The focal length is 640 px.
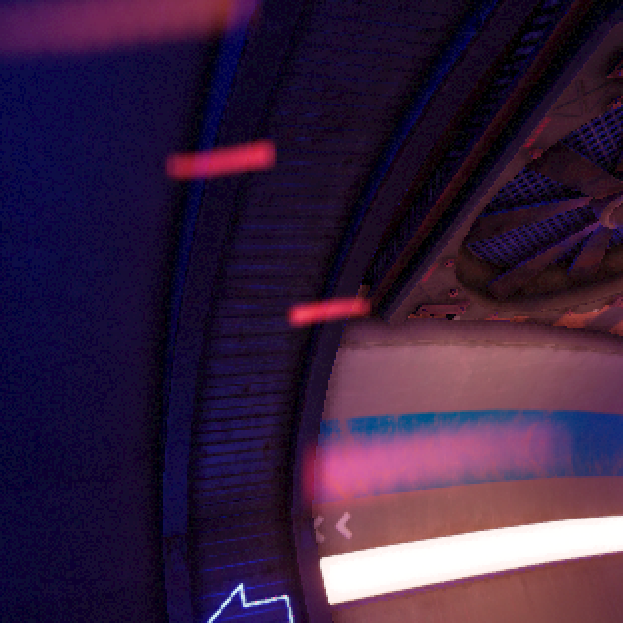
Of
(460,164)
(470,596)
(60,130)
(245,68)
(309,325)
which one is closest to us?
(245,68)

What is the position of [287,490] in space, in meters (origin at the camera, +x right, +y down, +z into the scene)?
(-0.43, 2.93, 10.99)

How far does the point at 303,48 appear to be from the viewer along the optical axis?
5831 millimetres

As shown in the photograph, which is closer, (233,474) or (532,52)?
(532,52)

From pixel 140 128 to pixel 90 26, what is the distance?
138cm

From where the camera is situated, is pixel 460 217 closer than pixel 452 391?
Yes

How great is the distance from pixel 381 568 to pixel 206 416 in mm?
4935

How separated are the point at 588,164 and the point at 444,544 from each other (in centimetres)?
846

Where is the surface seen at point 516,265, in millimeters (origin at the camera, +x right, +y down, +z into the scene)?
(3090, -736, 9814)

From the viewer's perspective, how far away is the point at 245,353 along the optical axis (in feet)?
31.6

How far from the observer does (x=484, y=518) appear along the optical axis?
13.3 meters

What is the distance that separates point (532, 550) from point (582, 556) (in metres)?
1.73

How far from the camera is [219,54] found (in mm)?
6049

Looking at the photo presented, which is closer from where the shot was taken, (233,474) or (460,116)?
(460,116)

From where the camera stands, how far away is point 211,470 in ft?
34.5

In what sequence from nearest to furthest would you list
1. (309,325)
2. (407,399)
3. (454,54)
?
(454,54) → (309,325) → (407,399)

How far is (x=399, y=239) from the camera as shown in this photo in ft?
30.2

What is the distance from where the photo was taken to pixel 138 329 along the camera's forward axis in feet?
30.2

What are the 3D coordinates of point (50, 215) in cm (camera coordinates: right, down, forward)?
(-321, -119, 757)

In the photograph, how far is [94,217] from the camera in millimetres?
7797

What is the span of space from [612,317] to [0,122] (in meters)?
12.5

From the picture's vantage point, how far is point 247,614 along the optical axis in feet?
34.1

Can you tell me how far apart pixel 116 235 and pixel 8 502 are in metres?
4.42
